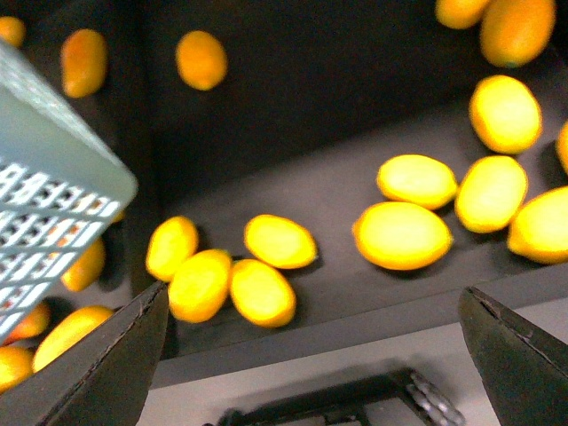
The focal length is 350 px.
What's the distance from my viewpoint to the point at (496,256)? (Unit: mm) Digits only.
341

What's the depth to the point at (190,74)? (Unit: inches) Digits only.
19.0

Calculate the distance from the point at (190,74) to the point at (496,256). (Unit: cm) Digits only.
43.3

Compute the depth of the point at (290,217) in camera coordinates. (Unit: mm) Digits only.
421

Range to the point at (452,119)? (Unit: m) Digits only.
0.388

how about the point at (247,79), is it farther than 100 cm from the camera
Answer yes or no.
No.

